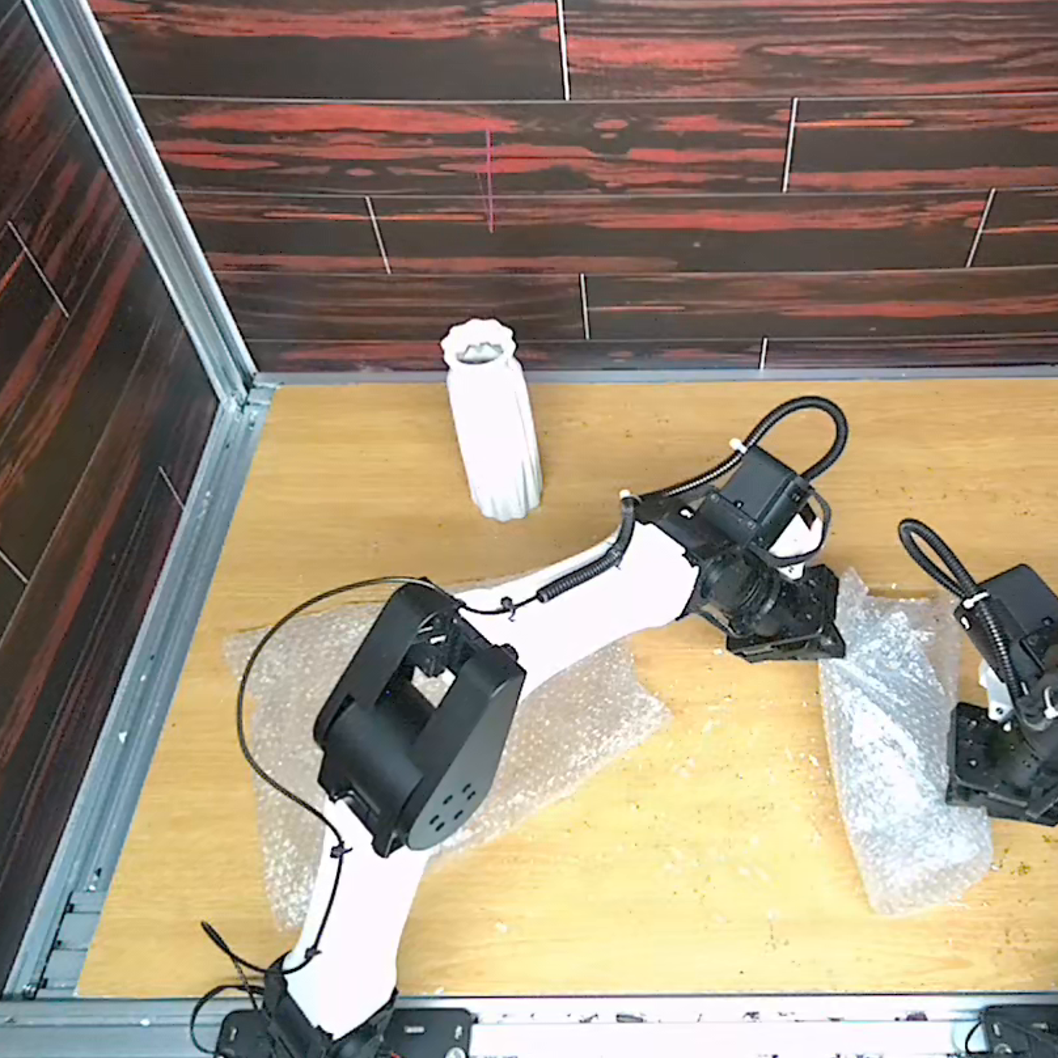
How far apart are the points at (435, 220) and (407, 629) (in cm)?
64.7
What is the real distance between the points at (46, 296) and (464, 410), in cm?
39.3
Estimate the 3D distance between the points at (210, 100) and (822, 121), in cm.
61.7
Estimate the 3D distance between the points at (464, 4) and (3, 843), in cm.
84.3
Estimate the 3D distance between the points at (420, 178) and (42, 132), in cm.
34.2
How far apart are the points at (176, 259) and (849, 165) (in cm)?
75.3
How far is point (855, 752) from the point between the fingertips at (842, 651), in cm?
9.5
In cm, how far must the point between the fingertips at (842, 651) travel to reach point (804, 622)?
10.5
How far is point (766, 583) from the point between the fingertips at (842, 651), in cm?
14.8
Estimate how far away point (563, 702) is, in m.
0.905
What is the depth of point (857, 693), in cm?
82.6
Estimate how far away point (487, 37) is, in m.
0.897
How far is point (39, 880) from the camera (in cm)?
87.5
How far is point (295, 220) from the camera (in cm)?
106.0
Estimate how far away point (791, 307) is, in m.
1.170
